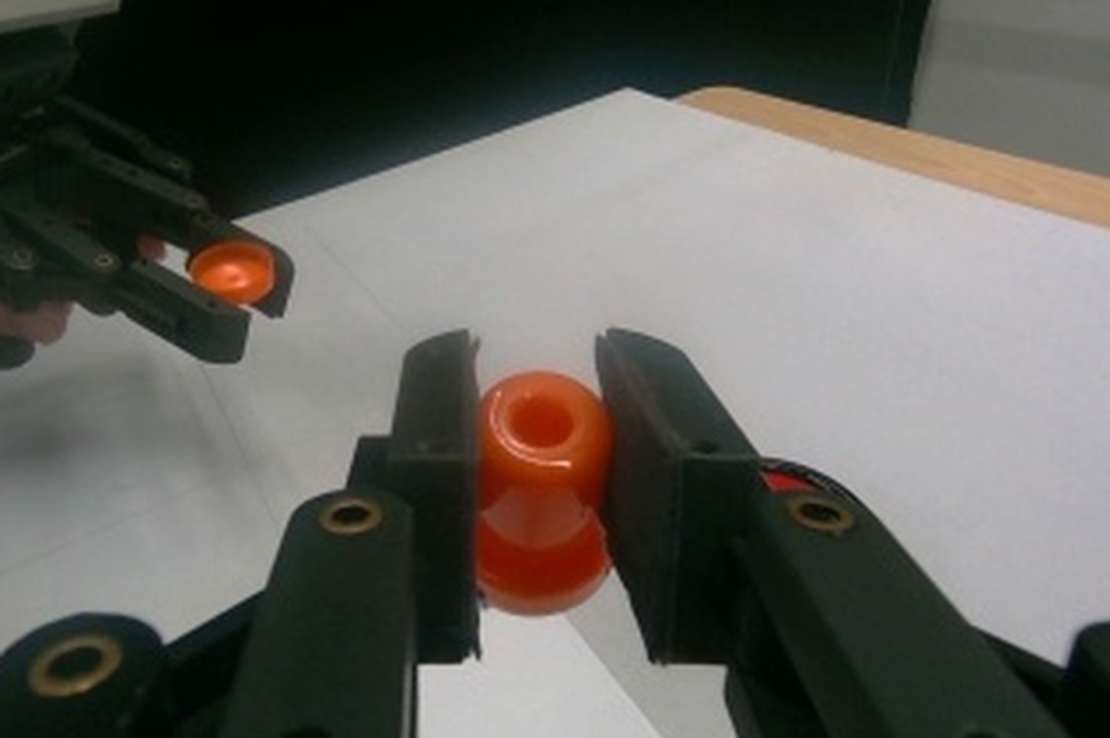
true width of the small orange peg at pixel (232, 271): 2.6 centimetres.
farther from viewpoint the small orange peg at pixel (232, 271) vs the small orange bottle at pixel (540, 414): The small orange peg.
